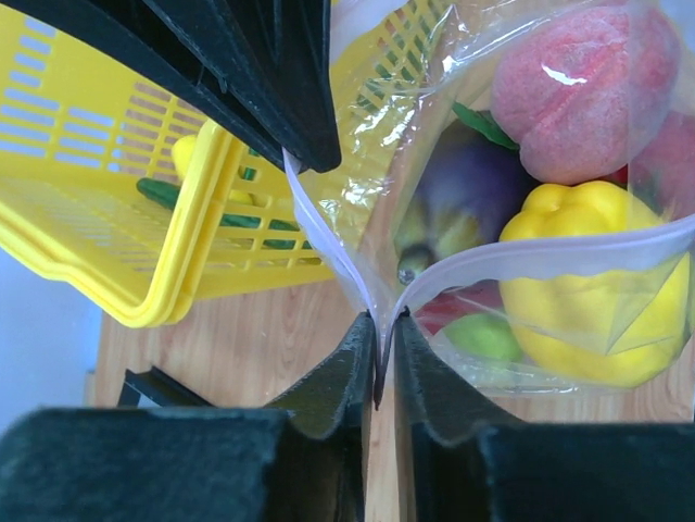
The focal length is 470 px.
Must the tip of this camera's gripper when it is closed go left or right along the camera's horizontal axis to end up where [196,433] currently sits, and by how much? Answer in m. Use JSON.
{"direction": "left", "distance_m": 0.023}

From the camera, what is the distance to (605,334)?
0.571 ft

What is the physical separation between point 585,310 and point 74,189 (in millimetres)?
470

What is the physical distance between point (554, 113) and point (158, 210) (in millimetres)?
420

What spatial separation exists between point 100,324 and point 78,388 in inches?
3.73

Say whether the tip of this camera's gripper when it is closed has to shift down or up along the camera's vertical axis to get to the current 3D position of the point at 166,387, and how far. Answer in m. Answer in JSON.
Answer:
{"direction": "down", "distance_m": 0.132}

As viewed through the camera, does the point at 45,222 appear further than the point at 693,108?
Yes

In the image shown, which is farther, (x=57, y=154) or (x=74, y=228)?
(x=57, y=154)

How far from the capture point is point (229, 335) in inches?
22.01

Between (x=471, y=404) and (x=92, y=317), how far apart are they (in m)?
0.733

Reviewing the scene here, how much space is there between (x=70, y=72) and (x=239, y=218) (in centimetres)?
28.1

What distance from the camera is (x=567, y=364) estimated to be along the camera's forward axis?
18.5cm

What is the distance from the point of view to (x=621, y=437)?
32 mm

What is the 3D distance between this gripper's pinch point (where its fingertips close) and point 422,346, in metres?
0.038

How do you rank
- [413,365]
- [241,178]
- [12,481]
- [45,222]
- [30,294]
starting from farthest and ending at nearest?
1. [30,294]
2. [45,222]
3. [241,178]
4. [413,365]
5. [12,481]

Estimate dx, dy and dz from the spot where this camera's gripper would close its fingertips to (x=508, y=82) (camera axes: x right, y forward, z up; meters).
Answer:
(0.051, 0.030, 0.089)

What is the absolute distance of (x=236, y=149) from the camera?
261 mm

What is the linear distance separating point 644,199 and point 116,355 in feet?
2.190

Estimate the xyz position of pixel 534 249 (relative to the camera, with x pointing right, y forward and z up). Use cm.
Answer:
(5.3, 12.7, 0.3)

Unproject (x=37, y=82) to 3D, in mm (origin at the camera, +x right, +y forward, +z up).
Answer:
(-277, 445, 160)

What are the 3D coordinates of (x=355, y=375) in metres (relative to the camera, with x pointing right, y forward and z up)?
(0.002, 0.094, -0.023)

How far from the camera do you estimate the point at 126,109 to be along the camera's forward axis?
507 millimetres

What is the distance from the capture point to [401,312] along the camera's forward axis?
135 millimetres

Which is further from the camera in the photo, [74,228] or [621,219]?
[74,228]

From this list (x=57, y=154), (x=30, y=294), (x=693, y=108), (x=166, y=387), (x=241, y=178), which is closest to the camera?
(x=693, y=108)

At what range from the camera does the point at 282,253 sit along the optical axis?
35.8 cm

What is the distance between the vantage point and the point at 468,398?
0.265 feet
